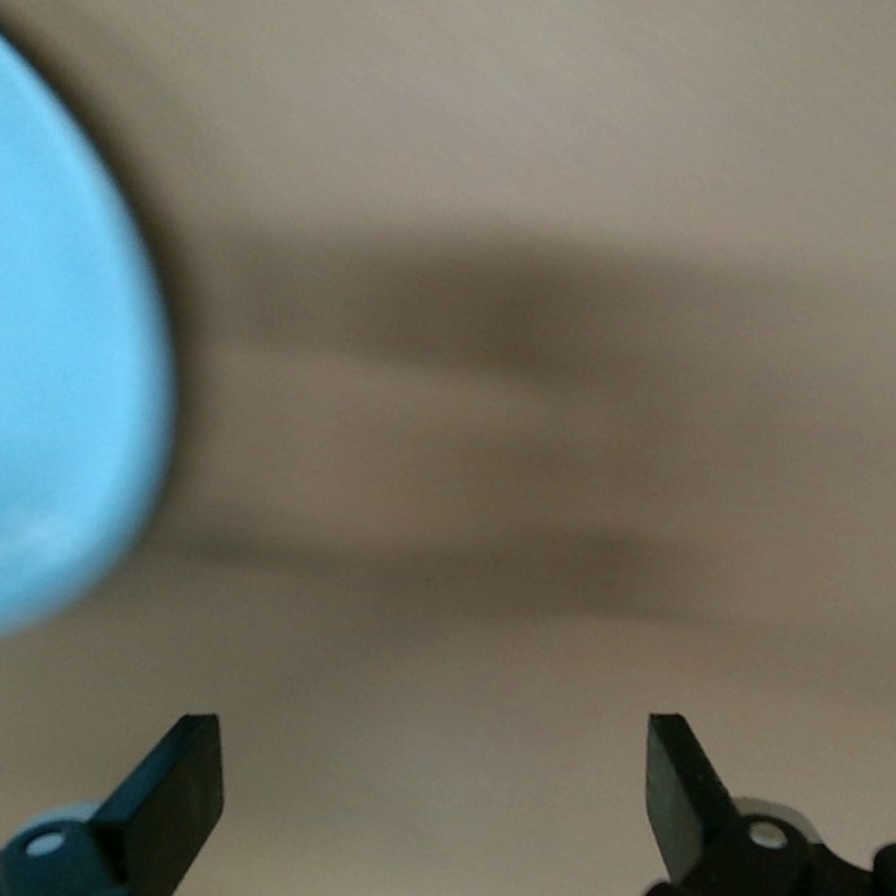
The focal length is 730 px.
Operator: how far do I still have to push forward to be even with the blue plate near (25, 364)
Tell me briefly.
Robot: It's 0.053 m.
Operator: Is the blue plate near (25, 364) to the gripper's left or to its right? Tell me briefly.
Robot: Left.
Operator: What up/down adjustment of the end effector, in its own frame, centers it on the blue plate near (25, 364)? Tell me briefly.
Robot: I'd say 0.085 m up.
